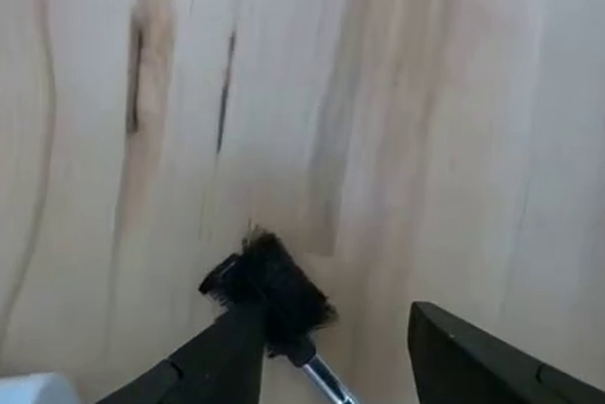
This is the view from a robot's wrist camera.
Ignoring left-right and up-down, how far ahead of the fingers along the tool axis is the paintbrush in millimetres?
~6 mm
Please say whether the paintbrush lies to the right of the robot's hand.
no
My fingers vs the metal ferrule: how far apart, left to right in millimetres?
5 mm left
